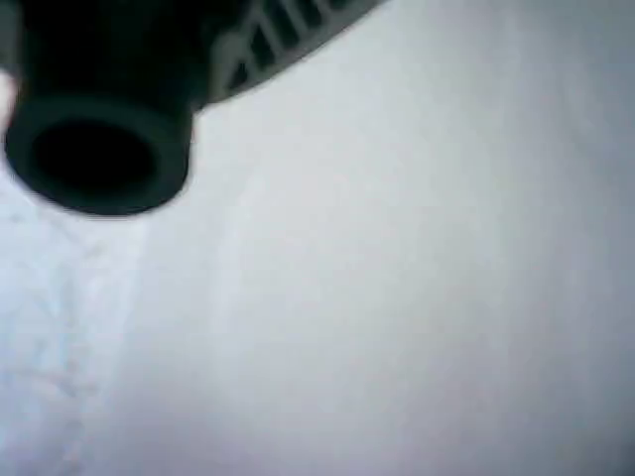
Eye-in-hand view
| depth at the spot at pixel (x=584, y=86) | 16.8 centimeters |
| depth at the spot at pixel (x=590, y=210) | 18.9 centimeters |
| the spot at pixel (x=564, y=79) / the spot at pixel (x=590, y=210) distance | 5.7 centimeters |
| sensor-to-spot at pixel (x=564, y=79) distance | 16.8 centimeters |
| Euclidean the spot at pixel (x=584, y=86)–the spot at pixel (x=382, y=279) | 11.0 centimeters |
